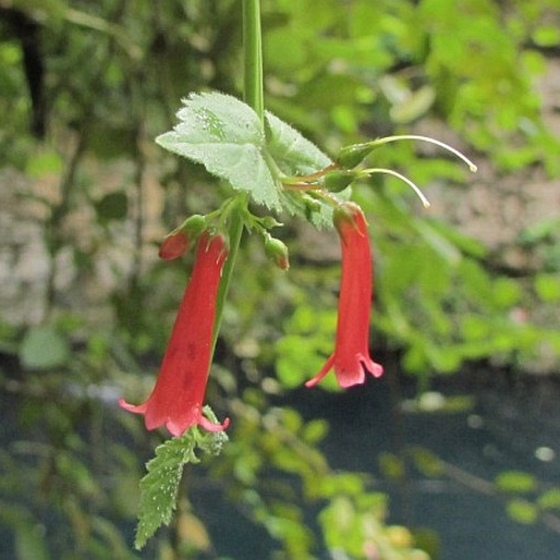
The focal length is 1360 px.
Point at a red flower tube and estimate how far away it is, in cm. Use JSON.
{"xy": [189, 349], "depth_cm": 17.4}
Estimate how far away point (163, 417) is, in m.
0.17
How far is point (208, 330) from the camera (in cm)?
17.3
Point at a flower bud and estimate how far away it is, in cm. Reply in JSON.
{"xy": [182, 238], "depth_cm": 17.0}
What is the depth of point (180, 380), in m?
0.17
